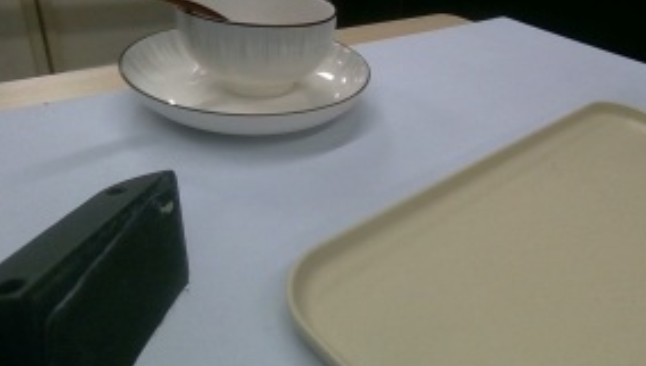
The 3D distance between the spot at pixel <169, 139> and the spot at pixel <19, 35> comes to 1.251 m.
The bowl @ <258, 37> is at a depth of 0.319 m.
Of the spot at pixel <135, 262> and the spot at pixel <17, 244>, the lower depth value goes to the spot at pixel <135, 262>.
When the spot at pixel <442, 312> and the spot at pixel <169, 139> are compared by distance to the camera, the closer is the spot at pixel <442, 312>.
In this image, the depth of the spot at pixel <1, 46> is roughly 1.308 m.
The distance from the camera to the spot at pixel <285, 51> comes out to 0.330 m.
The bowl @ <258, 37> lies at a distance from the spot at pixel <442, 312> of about 0.205 m.
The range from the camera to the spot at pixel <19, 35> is 1.326 m.
